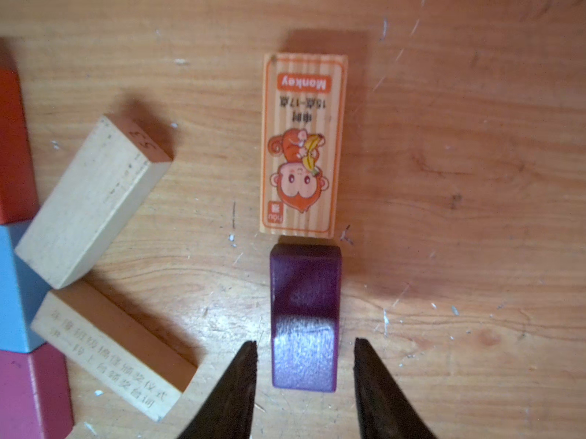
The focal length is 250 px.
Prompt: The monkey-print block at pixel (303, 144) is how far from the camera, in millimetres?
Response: 88 mm

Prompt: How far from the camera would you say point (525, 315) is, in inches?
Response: 4.1 in

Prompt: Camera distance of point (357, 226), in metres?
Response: 0.106 m

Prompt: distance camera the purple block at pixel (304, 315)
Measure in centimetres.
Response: 9.6 cm

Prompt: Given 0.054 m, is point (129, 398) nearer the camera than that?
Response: nope

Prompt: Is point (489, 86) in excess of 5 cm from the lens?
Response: yep

